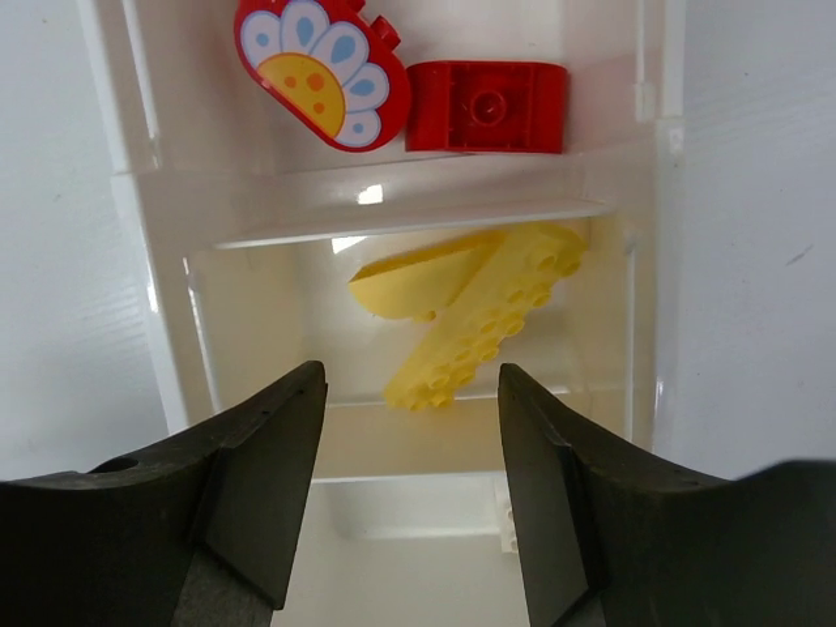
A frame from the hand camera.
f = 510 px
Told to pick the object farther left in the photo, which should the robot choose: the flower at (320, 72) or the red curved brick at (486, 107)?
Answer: the flower
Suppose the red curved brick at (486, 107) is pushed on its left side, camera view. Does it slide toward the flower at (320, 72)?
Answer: no
